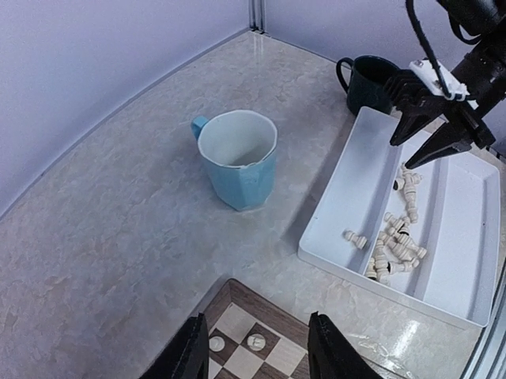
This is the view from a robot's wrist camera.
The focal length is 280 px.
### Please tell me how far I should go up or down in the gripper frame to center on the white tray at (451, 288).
down by 15.4 cm

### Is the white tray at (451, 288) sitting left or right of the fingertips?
right

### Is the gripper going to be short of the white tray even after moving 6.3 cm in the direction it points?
yes

